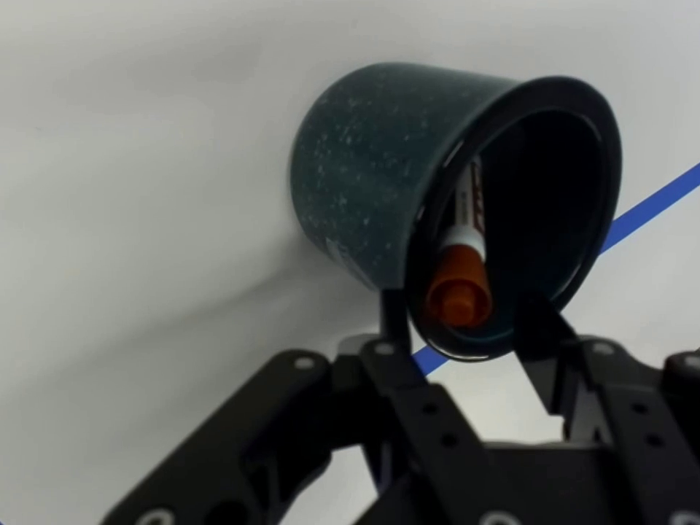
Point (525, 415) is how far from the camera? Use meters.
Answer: Approximately 0.406m.
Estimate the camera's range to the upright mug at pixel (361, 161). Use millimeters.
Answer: Approximately 183mm.
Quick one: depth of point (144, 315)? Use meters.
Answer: Approximately 0.215m.
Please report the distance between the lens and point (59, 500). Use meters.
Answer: Approximately 0.227m.
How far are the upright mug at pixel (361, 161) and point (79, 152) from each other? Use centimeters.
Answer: Approximately 9.4cm.
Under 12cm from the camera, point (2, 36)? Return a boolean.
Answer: False
